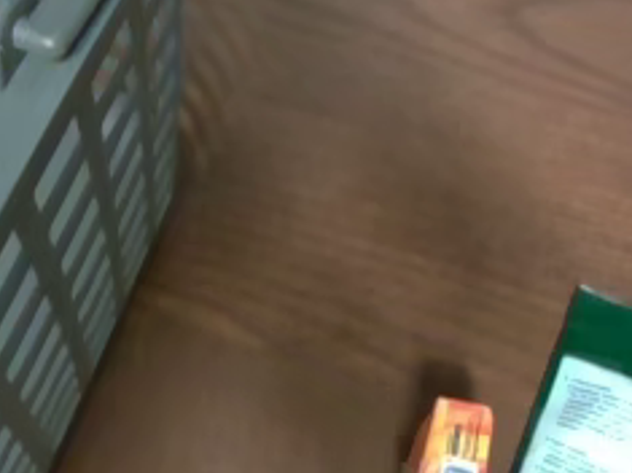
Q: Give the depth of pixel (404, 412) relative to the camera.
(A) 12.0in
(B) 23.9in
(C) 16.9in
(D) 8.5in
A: (C) 16.9in
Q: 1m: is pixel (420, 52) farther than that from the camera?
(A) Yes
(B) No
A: (B) No
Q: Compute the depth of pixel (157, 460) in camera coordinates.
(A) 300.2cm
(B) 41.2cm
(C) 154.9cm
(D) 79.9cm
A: (B) 41.2cm
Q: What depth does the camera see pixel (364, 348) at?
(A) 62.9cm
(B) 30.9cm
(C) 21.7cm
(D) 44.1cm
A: (D) 44.1cm
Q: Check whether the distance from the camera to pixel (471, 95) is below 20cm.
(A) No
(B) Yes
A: (A) No
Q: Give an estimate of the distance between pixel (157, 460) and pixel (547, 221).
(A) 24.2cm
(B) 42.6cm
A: (A) 24.2cm
